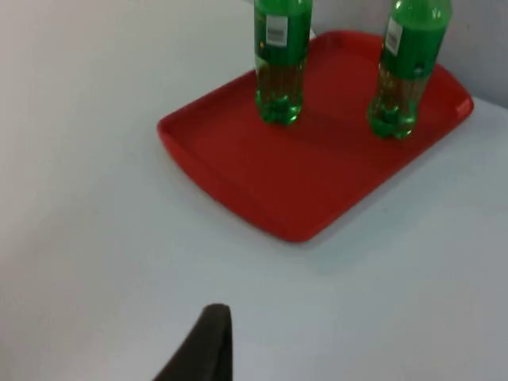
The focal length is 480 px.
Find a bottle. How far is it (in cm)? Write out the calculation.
Location: (418, 21)
Edges: (380, 60), (431, 72)
Apparent span = sqrt((431 - 380)^2 + (72 - 60)^2) = 52 px
True span: about 5.6 cm
Depth = focal length * true span / apparent span = 480 * 5.6 / 52 = 51.7 cm
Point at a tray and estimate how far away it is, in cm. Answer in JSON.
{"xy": [291, 178], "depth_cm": 56.5}
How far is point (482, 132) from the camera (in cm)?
62.0
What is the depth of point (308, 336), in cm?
44.1
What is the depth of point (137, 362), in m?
0.43
